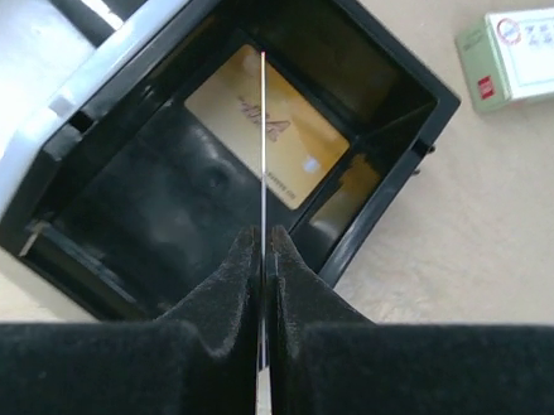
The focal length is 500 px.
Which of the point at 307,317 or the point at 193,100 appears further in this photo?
the point at 193,100

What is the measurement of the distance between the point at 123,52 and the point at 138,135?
78 millimetres

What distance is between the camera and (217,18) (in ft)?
0.70

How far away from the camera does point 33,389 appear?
0.105 feet

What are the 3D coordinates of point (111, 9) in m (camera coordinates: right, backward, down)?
(-0.090, -0.260, -0.107)

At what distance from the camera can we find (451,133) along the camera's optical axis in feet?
1.05

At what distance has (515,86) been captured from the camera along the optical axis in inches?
11.73

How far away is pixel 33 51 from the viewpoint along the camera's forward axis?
247 millimetres

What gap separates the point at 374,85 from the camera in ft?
0.81

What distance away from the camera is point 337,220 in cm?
25.8

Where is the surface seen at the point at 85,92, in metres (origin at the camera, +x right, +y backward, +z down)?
(-0.071, -0.178, -0.042)

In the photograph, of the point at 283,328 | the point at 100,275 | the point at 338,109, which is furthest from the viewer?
the point at 338,109

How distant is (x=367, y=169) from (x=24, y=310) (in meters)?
0.19

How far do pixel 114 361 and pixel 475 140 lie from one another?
33.0 cm

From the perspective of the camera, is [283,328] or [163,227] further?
[163,227]

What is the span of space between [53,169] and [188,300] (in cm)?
11.3

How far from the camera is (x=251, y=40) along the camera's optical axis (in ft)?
0.92

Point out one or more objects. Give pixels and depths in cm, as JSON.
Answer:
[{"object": "thin card", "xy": [265, 144], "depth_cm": 27.8}]
